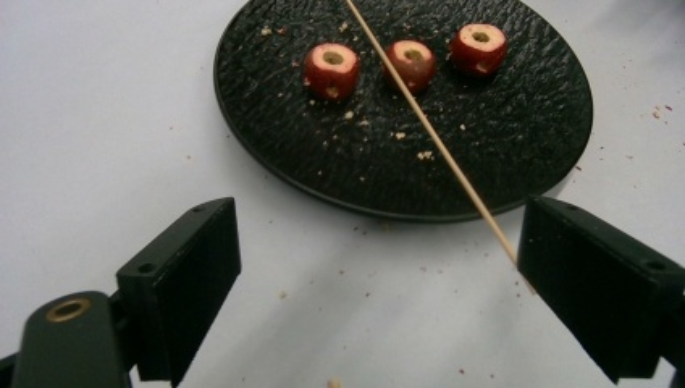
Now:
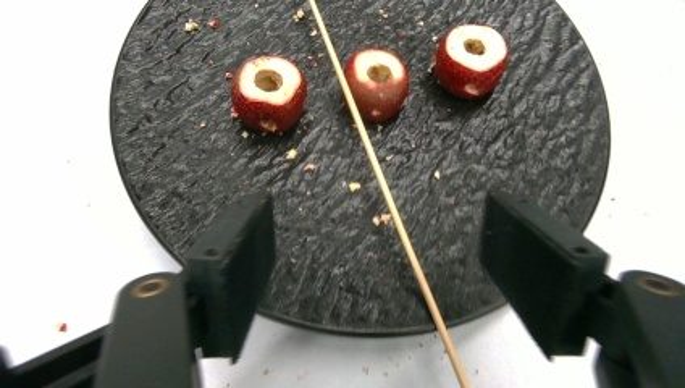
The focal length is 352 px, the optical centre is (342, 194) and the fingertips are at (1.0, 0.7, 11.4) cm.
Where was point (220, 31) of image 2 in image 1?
[286, 36]
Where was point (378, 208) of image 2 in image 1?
[421, 149]
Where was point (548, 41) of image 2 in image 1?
[534, 37]
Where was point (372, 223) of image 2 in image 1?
[417, 158]
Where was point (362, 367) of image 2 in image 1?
[420, 266]
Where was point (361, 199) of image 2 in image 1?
[405, 144]
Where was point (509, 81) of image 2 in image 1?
[508, 66]
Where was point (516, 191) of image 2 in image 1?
[525, 135]
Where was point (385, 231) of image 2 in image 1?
[428, 163]
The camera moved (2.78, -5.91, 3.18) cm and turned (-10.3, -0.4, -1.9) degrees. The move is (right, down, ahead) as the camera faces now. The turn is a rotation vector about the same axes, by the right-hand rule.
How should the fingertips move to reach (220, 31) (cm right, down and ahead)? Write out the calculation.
Same point in image 1: (286, 36)
Lens distortion: small
Without the rotation = (286, 36) rotated by (10.3, 0.4, 1.9) degrees = (290, -49)
Shift in y = -49 - 31 = -80 px
Pixels from centre = -49 - 194 = -243 px
Depth = (focal length * move down - pixels from centre * move ahead) / shift = (352 * (-5.91) - (-243) * 3.18) / (-80) = (-2080.32 - (-772.74)) / (-80) = -1307.58 / (-80) = 16.3 cm
Right of the camera: about -5.8 cm
Down from the camera: about -7.7 cm
Offset = (right, down, depth) - fingertips = (-5.8, -7.7, 16.3) - (1.0, 0.7, 11.4) = (-6.8, -8.4, 4.9) cm
Between the fingers? no
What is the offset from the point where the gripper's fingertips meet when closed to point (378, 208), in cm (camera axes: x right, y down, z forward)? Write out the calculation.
Same point in image 1: (421, 149)
Lens distortion: small
Without the rotation = (421, 149) rotated by (10.3, 0.4, 1.9) degrees = (429, 85)
Shift in y = 85 - 208 = -123 px
Pixels from centre = 85 - 194 = -109 px
Depth = (focal length * move down - pixels from centre * move ahead) / shift = (352 * (-5.91) - (-109) * 3.18) / (-123) = (-2080.32 - (-346.62)) / (-123) = -1733.7 / (-123) = 14.1 cm
Right of the camera = (x - centre x) * depth / focal length = (378 - 342) * 14.1 / 352 = 1.4 cm
Down from the camera = (y - centre y) * depth / focal length = (208 - 194) * 14.1 / 352 = 0.6 cm
Offset = (right, down, depth) - fingertips = (1.4, 0.6, 14.1) - (1.0, 0.7, 11.4) = (0.4, -0.1, 2.7) cm
Between the fingers? no
